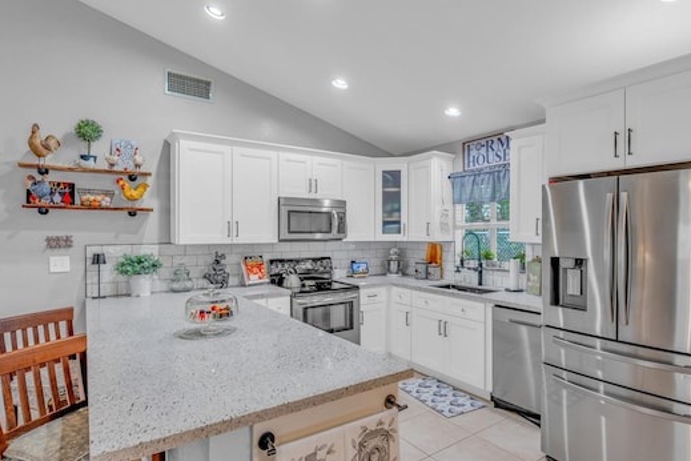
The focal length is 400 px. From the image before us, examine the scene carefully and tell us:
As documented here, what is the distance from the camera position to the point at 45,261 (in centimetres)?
333

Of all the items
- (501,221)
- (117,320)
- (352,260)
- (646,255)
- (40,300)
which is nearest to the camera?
(646,255)

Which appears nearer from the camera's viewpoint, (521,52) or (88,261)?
(521,52)

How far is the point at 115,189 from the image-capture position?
11.8 ft

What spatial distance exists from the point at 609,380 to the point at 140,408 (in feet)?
7.72

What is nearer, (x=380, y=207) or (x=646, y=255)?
(x=646, y=255)

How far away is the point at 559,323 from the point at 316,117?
3.36 m

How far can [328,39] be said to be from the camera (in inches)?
122

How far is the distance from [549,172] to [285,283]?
2.62m

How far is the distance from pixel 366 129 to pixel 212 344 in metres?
3.40

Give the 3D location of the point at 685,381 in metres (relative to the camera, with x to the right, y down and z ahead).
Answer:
(1.73, 0.77, 1.90)

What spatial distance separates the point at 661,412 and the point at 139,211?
401cm

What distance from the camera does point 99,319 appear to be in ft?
8.54

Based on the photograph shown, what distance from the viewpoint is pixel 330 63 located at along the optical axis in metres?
3.45

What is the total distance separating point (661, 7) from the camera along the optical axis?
6.80 feet

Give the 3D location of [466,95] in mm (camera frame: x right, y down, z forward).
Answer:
(1074, -1189, 3465)

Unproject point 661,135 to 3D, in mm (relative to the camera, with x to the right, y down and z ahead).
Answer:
(1730, -521, 2090)

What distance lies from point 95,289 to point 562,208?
3.71 meters

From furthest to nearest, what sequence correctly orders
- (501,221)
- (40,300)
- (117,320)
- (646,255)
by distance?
(501,221) > (40,300) > (117,320) > (646,255)

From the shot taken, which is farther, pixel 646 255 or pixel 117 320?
pixel 117 320

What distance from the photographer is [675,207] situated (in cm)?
194

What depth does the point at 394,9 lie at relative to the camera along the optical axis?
2.62 metres

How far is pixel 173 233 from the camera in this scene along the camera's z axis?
11.9 ft
